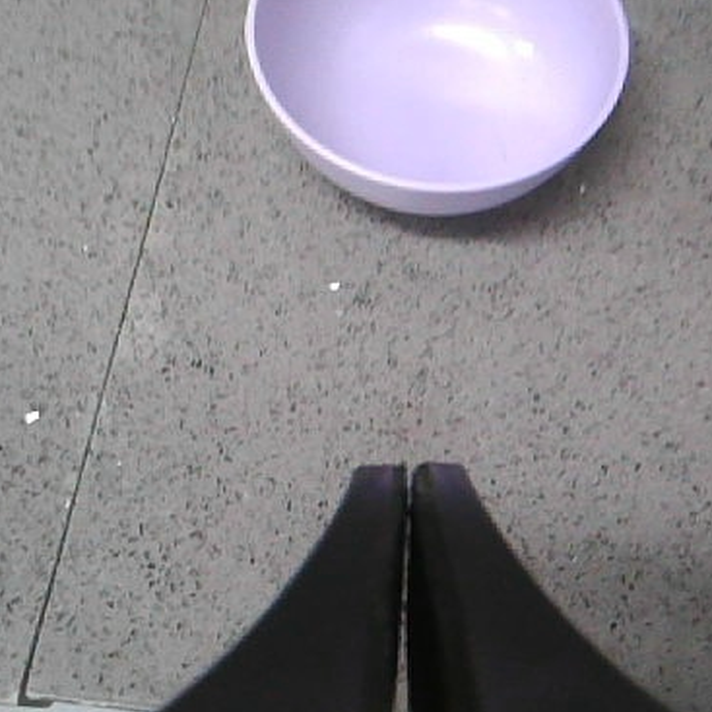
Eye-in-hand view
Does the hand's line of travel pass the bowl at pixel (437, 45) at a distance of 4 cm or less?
Yes

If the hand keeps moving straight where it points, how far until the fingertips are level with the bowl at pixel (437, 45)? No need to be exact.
About 0.30 m

